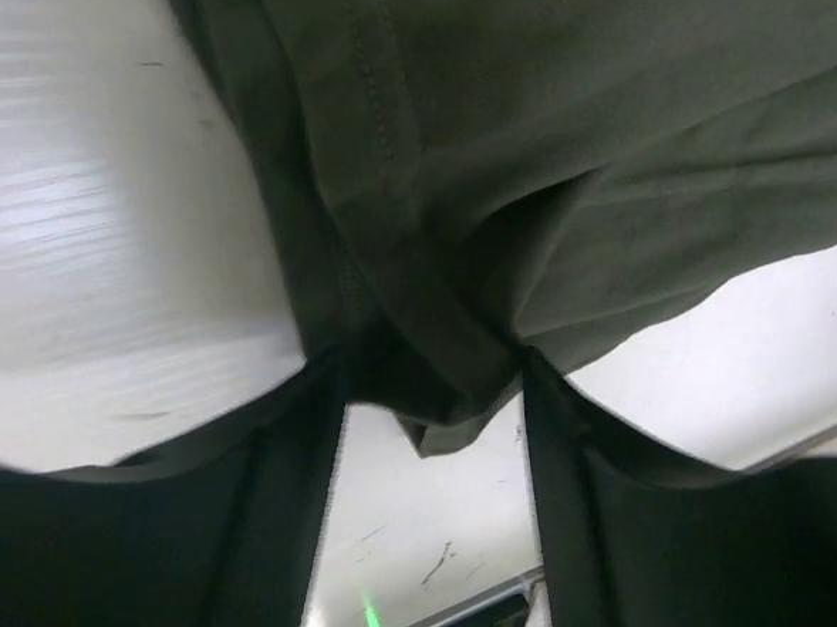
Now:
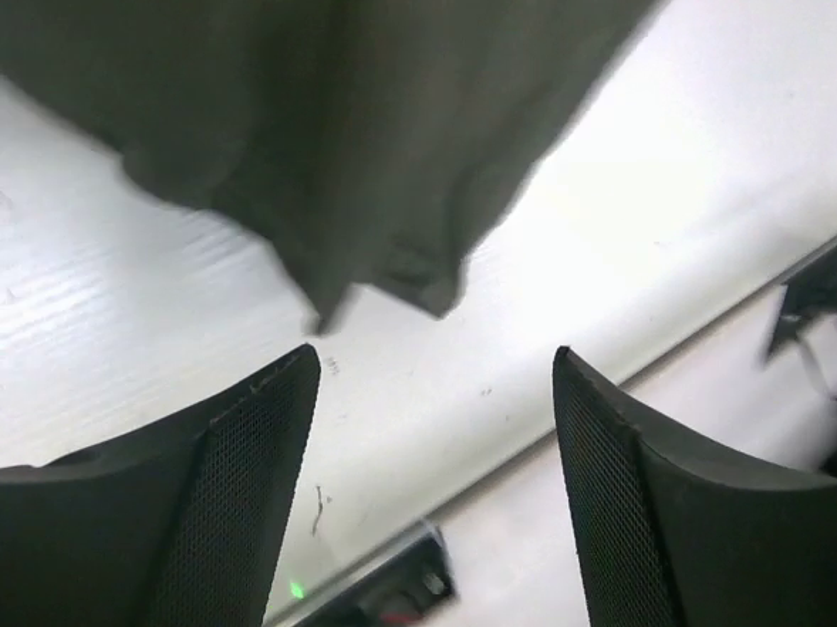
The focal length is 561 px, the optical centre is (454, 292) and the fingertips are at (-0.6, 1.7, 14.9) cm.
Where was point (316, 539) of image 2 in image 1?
[422, 588]
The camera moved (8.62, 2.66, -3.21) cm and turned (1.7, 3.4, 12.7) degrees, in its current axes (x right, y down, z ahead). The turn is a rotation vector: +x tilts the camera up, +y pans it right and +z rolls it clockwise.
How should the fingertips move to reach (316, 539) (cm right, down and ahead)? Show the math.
Match in image 1: (422, 588)
Lens distortion: small
Corrected for the turn = (422, 588) rotated by (-1.7, -3.4, -12.7) degrees = (457, 614)
Parallax in x = 457 - 316 = 141 px
Pixels from centre = 457 - 454 = 3 px
Depth = (focal length · move right - pixels from centre · move ahead) / parallax = (561 · 8.62 - 3 · (-3.21)) / 141 = (4835.82 - (-9.63)) / 141 = 4845.45 / 141 = 34.4 cm
Right of the camera ≈ -8.6 cm
Down from the camera ≈ 15.3 cm
Offset = (right, down, depth) - fingertips = (-8.6, 15.3, 34.4) - (-0.6, 1.7, 14.9) = (-8.0, 13.6, 19.5) cm
If I closed now, would that point be between the fingertips? no
